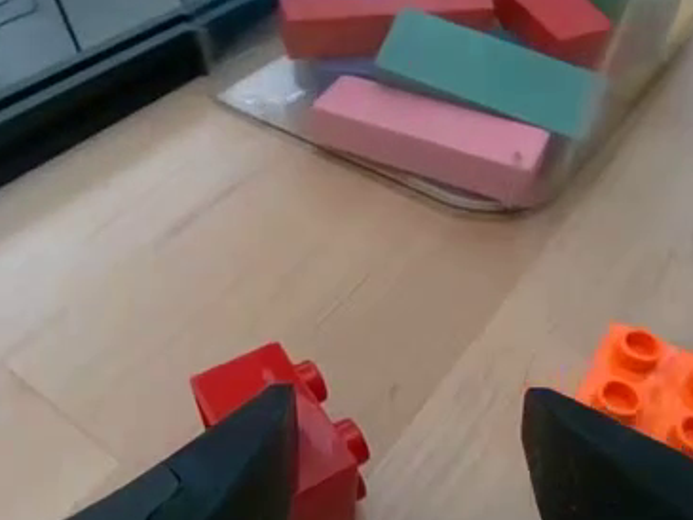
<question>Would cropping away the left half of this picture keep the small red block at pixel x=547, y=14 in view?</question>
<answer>yes</answer>
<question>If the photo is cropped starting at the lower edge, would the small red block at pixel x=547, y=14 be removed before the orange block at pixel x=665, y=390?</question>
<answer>no</answer>
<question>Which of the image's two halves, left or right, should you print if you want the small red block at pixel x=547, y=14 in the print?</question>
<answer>right</answer>
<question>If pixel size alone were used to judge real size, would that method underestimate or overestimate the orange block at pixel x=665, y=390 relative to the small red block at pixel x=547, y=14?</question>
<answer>overestimate</answer>
